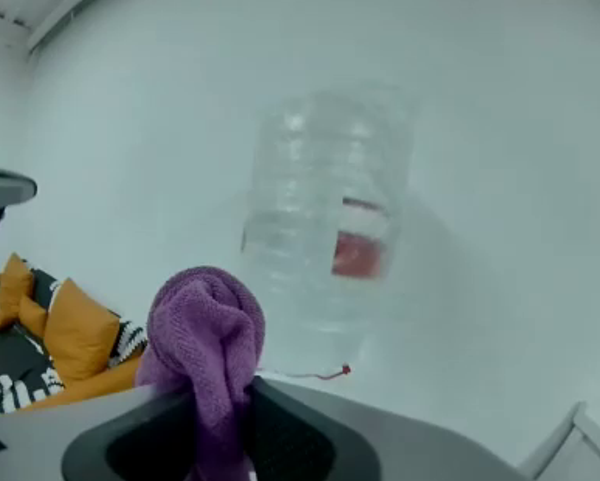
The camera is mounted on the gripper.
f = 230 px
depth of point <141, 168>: 78.8 centimeters
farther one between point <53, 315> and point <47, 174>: point <47, 174>
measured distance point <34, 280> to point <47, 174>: 70.9 centimeters
